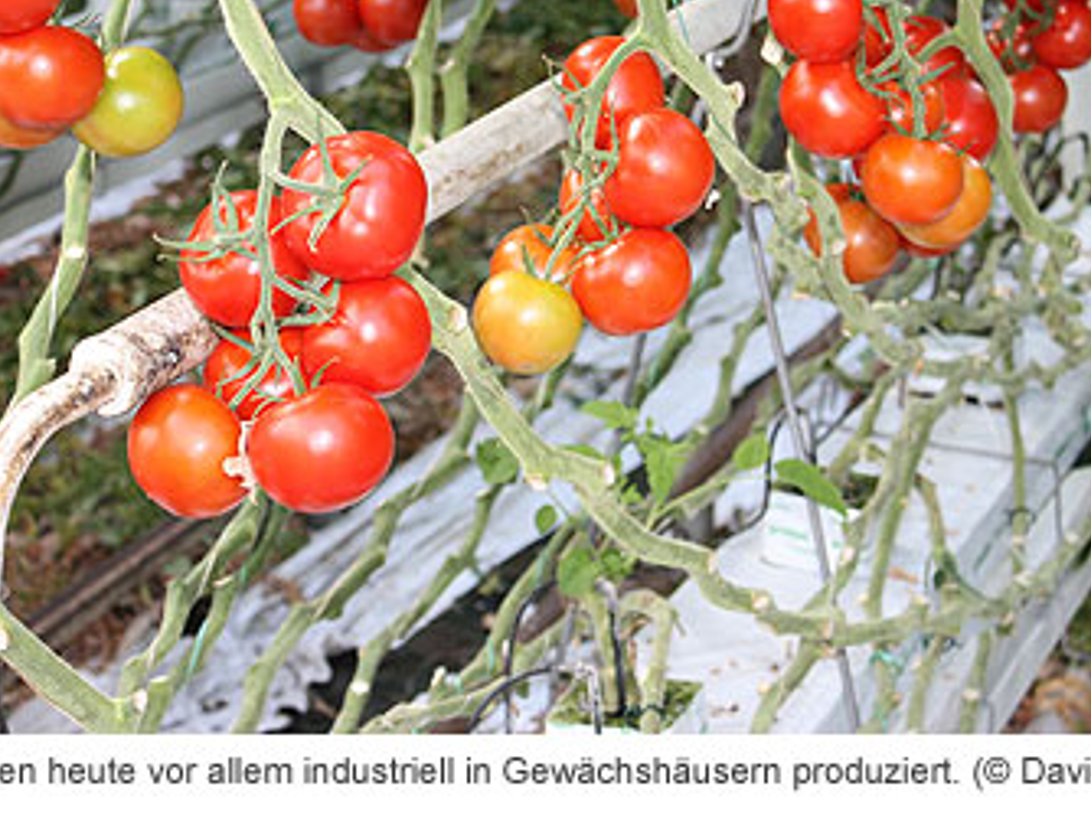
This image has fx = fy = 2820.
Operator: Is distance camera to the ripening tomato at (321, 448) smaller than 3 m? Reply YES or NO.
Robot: YES
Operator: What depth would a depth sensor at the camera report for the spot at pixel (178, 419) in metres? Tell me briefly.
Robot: Depth: 1.22 m.
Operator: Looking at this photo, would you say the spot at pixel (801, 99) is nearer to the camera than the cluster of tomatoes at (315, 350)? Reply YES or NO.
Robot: NO
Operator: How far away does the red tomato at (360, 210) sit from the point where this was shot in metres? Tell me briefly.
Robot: Estimated at 1.20 m.
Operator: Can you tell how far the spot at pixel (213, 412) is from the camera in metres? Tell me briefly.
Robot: Close to 1.23 m.
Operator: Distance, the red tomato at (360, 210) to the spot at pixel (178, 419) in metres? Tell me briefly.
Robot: My estimate is 0.12 m.
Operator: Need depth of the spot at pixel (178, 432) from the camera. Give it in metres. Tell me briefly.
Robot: The depth is 1.22 m.
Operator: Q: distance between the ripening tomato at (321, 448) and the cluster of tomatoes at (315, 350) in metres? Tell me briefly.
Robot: Roughly 0.06 m.
